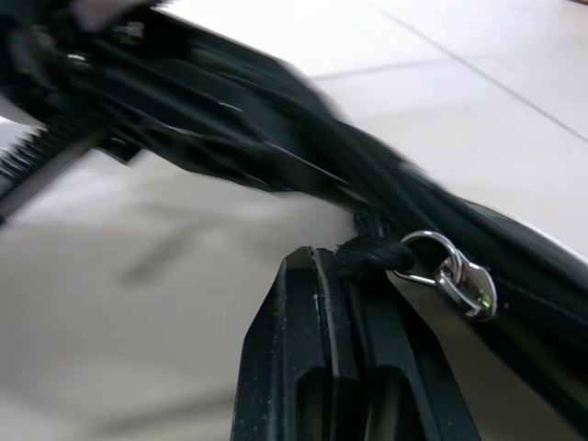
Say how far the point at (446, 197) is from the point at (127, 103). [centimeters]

7.9

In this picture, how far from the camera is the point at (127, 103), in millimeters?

91

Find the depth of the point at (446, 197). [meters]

0.076

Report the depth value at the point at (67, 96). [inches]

3.8

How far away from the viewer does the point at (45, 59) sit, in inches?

3.6

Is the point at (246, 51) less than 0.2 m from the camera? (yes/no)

yes

